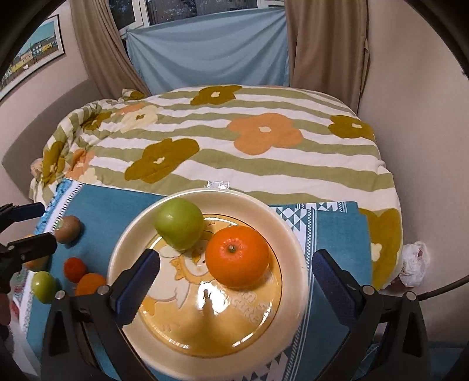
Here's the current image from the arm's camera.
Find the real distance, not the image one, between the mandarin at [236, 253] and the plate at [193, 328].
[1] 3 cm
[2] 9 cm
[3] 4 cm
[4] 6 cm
2
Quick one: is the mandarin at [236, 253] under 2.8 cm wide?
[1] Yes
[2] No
2
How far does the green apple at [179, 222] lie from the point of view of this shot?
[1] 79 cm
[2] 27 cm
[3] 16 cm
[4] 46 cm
3
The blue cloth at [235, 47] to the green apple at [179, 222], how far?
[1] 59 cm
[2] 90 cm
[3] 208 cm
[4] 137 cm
4
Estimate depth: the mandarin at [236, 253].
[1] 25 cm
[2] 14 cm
2
